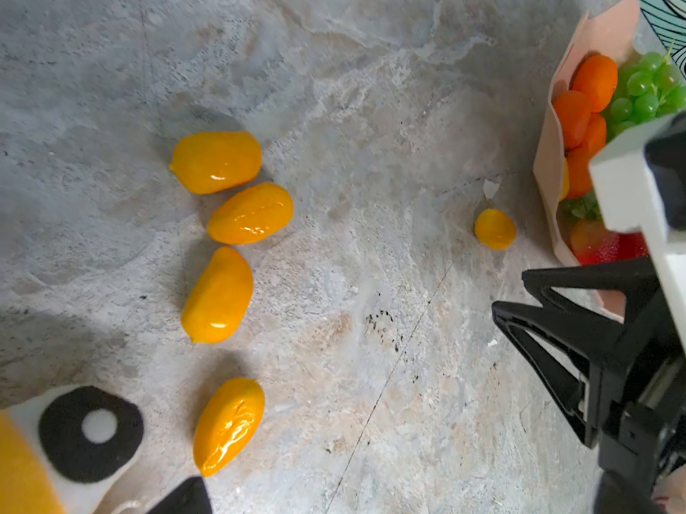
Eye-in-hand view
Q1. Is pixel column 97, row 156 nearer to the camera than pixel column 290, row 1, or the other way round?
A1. Pixel column 97, row 156, by the look of it.

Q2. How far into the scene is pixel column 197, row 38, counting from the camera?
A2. I'd say 7.8 inches.

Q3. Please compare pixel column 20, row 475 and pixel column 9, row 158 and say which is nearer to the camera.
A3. Closer: pixel column 20, row 475

